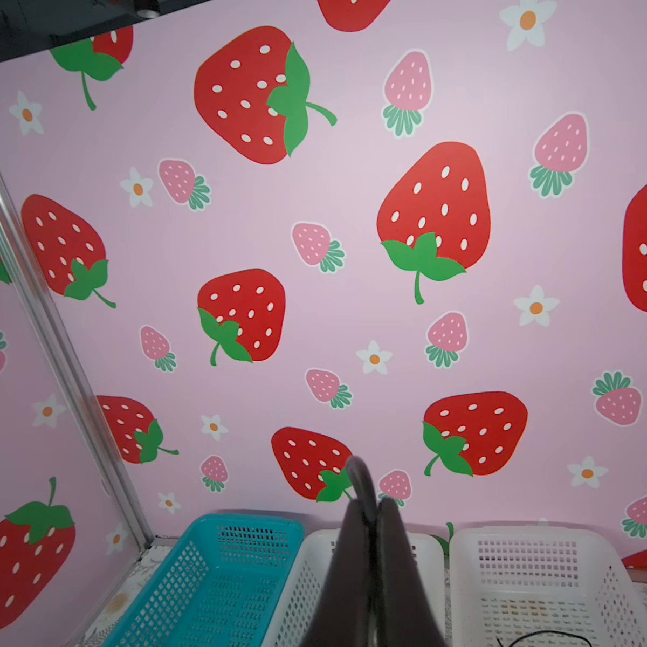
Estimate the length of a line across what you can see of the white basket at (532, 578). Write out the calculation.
Actual size ≈ 26.5 cm
Opposite edges: (451, 586), (634, 586)
Size in pixels = 634 − 451 = 183 px
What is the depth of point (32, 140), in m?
0.630
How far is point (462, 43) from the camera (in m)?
0.469
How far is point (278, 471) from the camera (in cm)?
77.2
